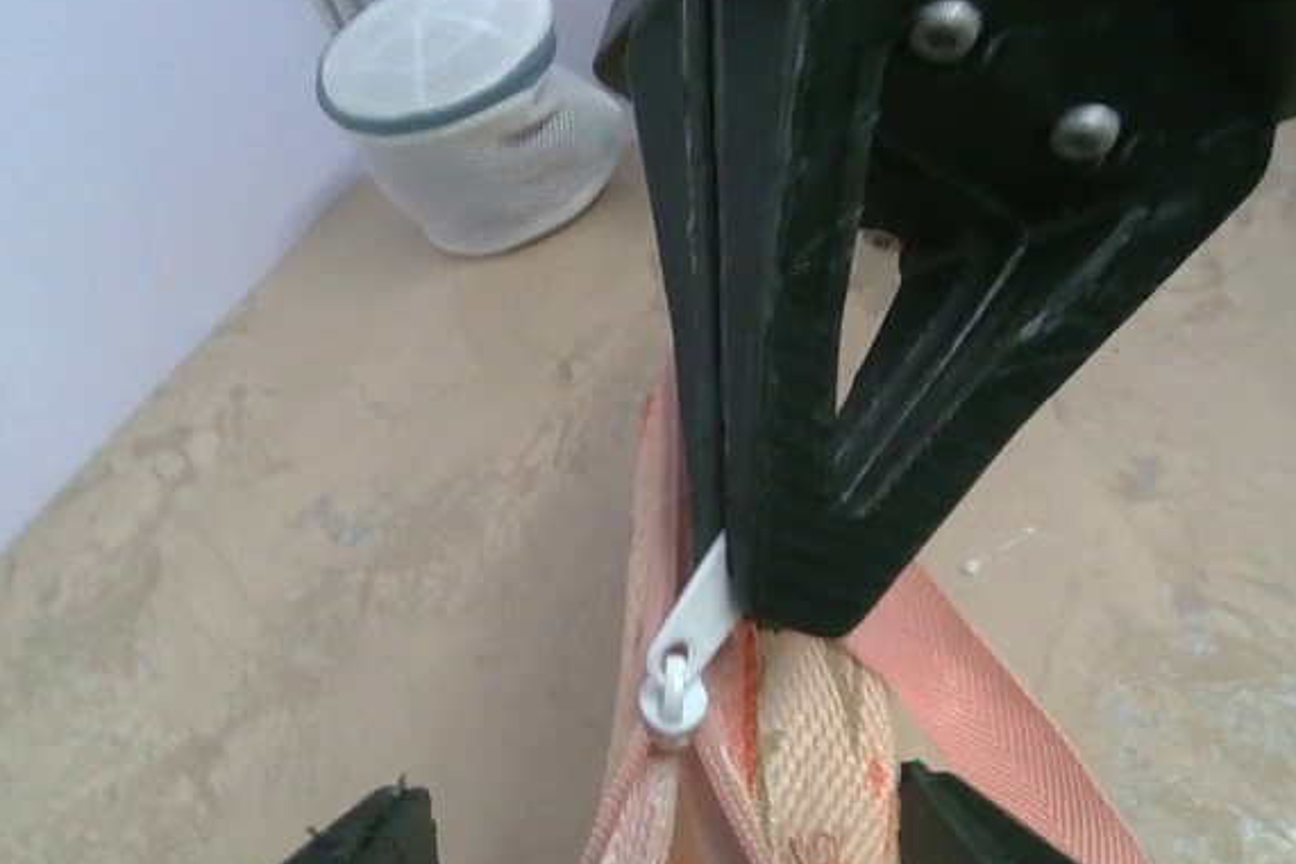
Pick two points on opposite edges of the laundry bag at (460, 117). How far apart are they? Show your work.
Actual size ≈ 13.4 cm
Edges: (373, 175), (555, 54)
Size in pixels = √((555 - 373)² + (175 - 54)²) = 219 px
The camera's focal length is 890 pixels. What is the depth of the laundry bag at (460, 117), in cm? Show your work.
Distance = focal length × actual size / size in pixels = 890 × 13.4 / 219 = 54.5 cm
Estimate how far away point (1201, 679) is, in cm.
27.6
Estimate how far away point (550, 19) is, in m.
0.522
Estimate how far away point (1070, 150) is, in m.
0.098
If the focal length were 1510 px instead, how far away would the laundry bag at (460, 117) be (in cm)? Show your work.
Distance = focal length × actual size / size in pixels = 1510 × 13.4 / 219 = 92.4 cm
